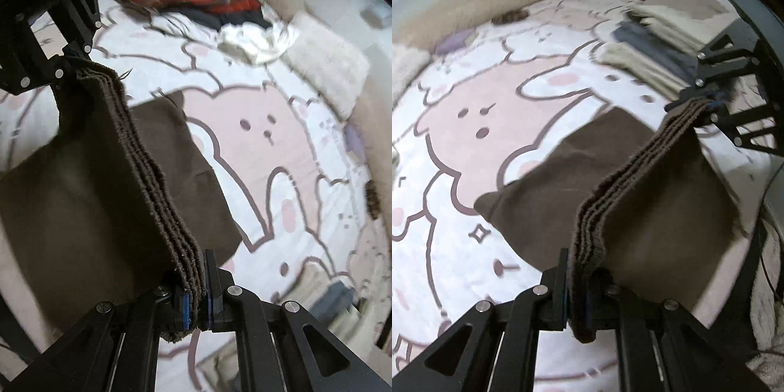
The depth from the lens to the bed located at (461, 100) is 27.5 cm.
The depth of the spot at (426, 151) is 23.8 cm.
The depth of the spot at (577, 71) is 31.8 cm.
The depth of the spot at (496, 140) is 25.3 cm.
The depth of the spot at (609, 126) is 23.2 cm.
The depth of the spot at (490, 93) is 28.3 cm.
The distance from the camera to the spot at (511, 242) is 20.3 cm.
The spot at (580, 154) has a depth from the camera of 20.7 cm.
